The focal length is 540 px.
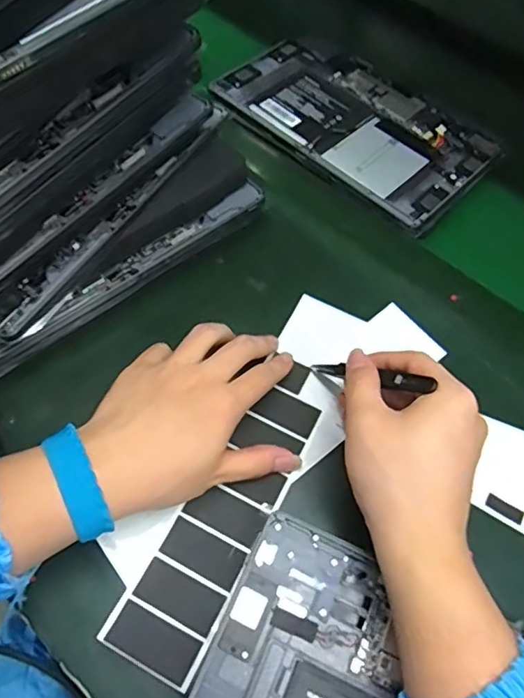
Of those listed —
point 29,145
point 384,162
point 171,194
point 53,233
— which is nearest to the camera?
point 29,145

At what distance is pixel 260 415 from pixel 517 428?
18.2 centimetres

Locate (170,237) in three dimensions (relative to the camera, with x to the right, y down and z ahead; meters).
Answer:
(-0.070, -0.086, 0.419)

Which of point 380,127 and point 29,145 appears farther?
point 380,127

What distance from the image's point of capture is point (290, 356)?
39.7 cm

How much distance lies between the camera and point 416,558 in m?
0.26

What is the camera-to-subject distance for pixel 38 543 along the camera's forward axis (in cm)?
28.7

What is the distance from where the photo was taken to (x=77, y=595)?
1.040ft

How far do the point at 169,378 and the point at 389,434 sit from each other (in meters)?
0.14

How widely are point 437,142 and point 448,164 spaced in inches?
1.11

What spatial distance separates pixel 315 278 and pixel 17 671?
389 millimetres

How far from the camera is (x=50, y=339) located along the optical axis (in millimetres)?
377

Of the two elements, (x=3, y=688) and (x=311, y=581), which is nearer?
(x=311, y=581)

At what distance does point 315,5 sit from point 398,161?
452 millimetres

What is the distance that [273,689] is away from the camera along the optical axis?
0.914 ft

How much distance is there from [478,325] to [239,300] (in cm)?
18.8

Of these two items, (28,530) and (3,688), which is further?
(3,688)

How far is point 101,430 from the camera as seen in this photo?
30.5 cm

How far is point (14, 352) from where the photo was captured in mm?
366

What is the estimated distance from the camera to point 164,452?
30.8 centimetres

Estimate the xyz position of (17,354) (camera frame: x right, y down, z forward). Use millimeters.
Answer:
(-166, 4, 367)

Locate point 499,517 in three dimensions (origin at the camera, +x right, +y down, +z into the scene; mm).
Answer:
(155, 111, 356)

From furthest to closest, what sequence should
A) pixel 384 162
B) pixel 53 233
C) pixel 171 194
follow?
1. pixel 384 162
2. pixel 171 194
3. pixel 53 233
